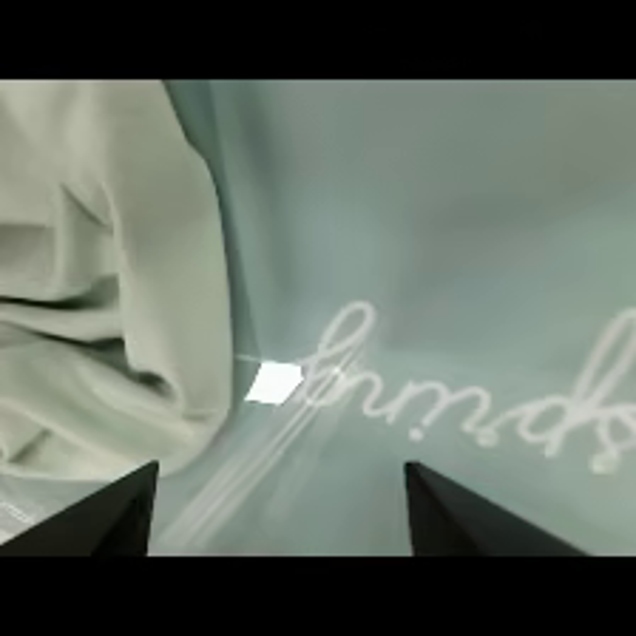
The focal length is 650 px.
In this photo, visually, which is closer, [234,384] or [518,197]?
[518,197]

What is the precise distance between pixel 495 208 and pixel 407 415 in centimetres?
7.2

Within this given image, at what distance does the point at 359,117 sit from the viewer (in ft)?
0.538

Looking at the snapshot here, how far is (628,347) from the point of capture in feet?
0.522

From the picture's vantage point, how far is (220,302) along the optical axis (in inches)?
8.54

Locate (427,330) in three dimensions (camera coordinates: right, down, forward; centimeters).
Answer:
(4.3, -0.6, 18.5)

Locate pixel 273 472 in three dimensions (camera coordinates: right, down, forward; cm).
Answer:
(-0.1, 4.6, 24.8)

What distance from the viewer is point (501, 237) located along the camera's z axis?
161 millimetres

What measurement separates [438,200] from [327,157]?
3.2 cm

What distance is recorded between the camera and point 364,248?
7.16 inches

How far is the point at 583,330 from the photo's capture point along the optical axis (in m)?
0.163

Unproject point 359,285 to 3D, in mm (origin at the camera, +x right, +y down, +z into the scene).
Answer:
(24, -20, 189)

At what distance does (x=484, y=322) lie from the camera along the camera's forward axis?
0.573 feet

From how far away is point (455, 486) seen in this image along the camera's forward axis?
17.3 cm

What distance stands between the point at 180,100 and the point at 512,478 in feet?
0.487

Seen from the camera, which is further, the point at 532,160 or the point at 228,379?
the point at 228,379

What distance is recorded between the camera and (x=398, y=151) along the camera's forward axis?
0.163 metres

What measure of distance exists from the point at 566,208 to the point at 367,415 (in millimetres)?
89

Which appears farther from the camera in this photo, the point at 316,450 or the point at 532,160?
the point at 316,450

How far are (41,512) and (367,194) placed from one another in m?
0.280

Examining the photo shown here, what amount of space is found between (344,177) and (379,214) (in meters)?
0.013
